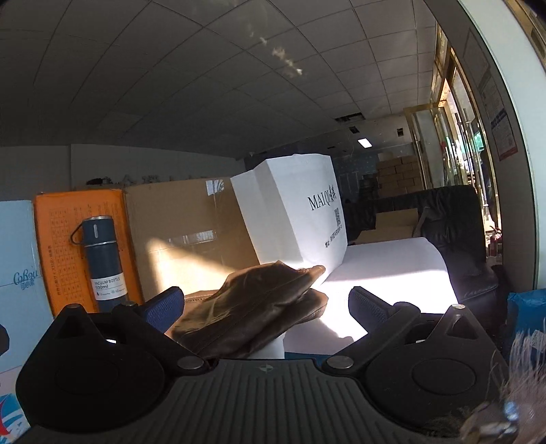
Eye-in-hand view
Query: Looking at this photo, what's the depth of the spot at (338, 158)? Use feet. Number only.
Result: 17.6
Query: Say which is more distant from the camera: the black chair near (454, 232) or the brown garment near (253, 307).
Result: black chair
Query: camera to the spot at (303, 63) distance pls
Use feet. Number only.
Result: 7.9
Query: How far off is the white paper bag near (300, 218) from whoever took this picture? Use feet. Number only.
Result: 1.5
